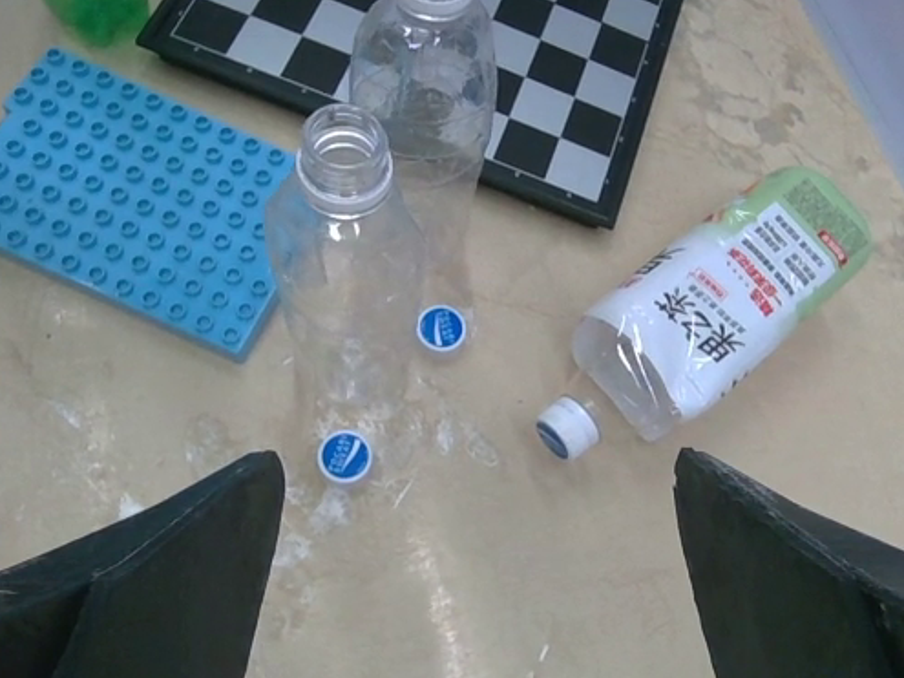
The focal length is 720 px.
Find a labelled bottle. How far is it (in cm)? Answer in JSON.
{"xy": [698, 317], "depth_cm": 38.0}
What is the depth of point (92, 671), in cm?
7.8
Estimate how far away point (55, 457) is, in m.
0.37
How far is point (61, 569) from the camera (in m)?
0.09
